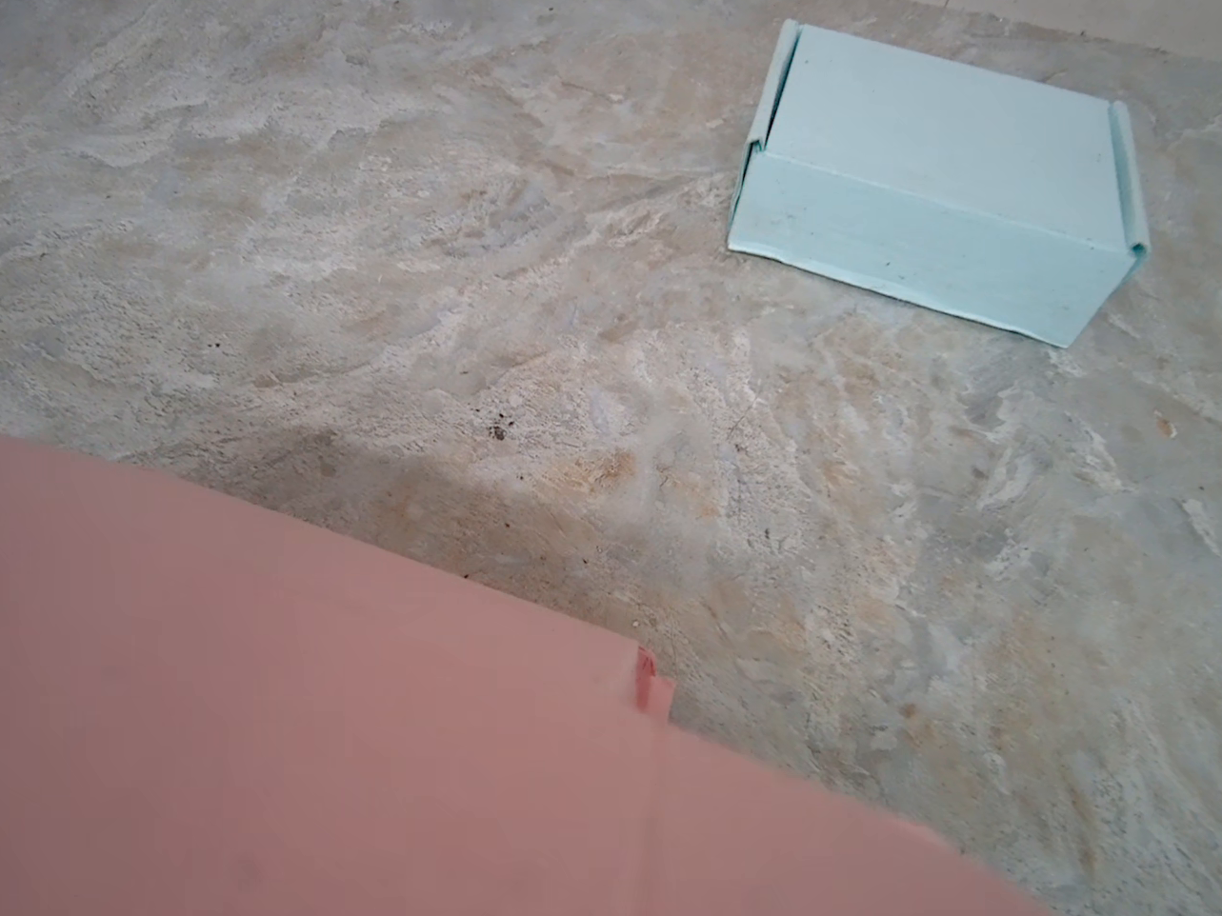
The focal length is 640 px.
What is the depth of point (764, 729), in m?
0.190
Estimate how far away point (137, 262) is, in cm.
26.5
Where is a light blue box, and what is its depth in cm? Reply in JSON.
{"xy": [933, 180], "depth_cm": 25.5}
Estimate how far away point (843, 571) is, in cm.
21.6
